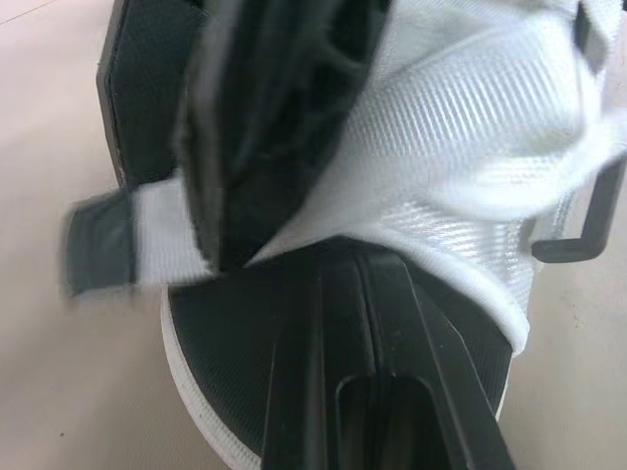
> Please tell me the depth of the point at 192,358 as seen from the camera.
0.09 metres.
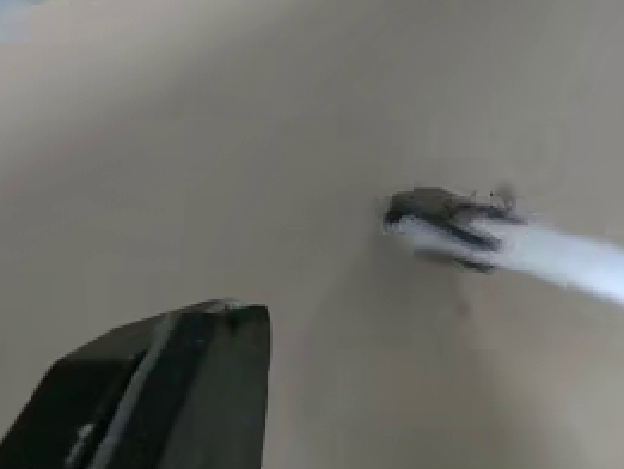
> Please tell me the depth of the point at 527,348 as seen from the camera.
0.15 metres.
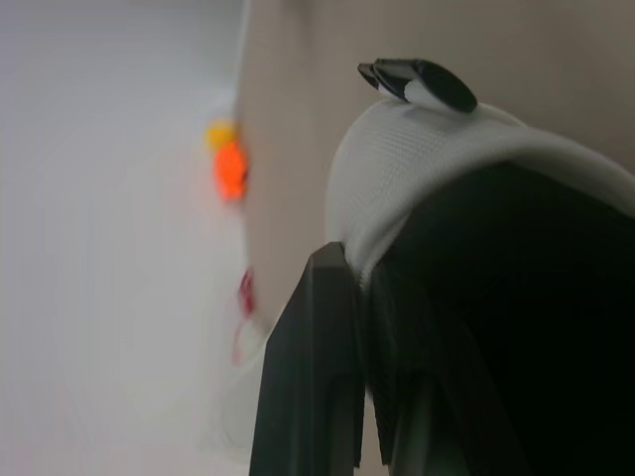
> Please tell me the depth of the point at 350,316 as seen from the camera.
0.07 metres.
